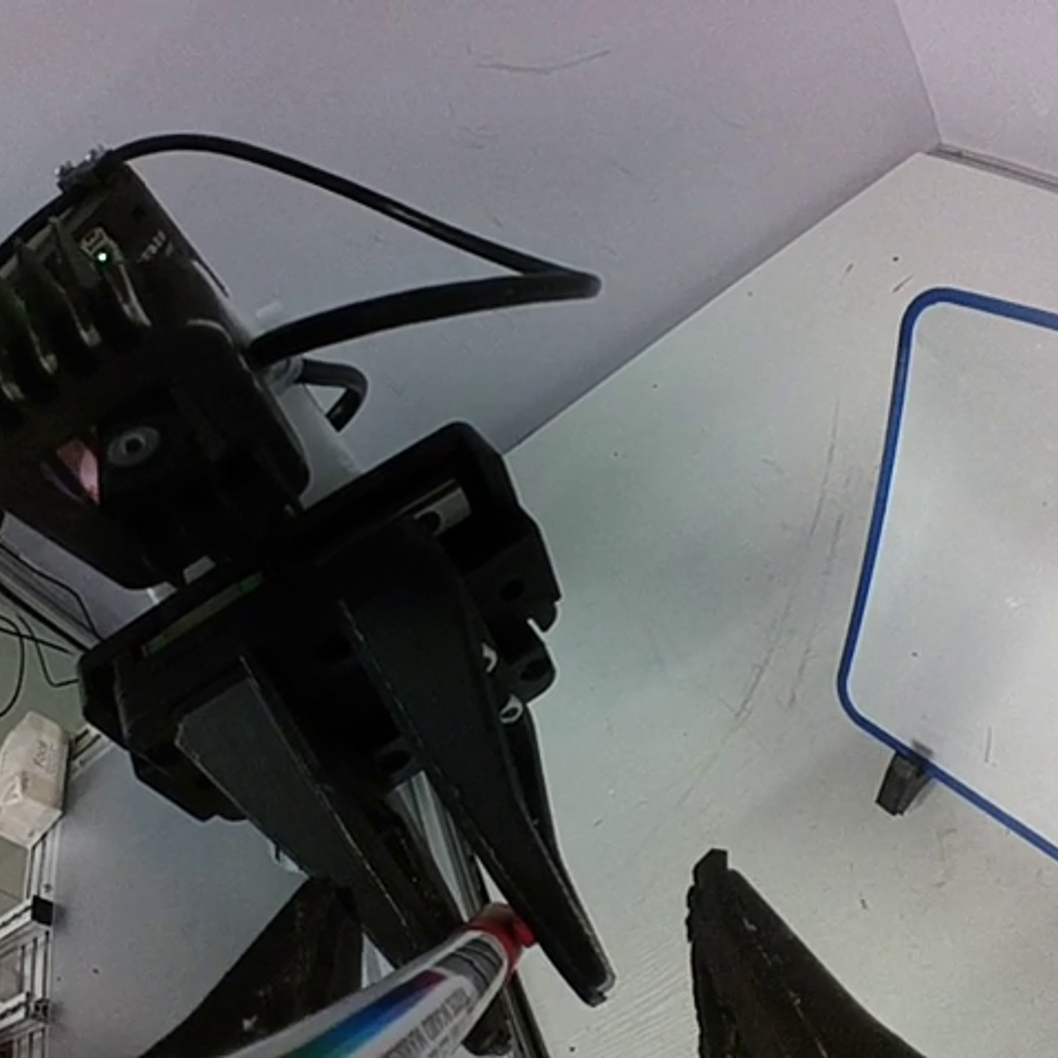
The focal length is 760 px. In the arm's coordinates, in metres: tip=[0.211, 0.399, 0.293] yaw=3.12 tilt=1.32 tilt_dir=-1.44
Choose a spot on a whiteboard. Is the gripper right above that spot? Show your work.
Whiteboard: pixel (1045, 616)
Spot straight below the gripper: (853, 1047)
Offset right in the picture ≈ 0.128 m
Offset up in the picture ≈ 0.122 m
Picture right, in the arm's axes = (cos(yaw), sin(yaw)) = (cos(3.12), sin(3.12)) = (-1.000, 0.022)
Picture up, in the arm's axes = (-sin(yaw), cos(yaw)) = (-0.022, -1.000)
Move = offset right * picture right + offset up * picture up = 0.128 * (-1.000, 0.022) + 0.122 * (-0.022, -1.000) = (-0.131, -0.119) m
Goal = tip + move = (0.211, 0.399) + (-0.131, -0.119) = (0.080, 0.280) m
Distance to move = sqrt((-0.131)^2 + (-0.119)^2) = 0.177 m
Lined up (within 0.02 m)? 0.177 >= 0.02, so no
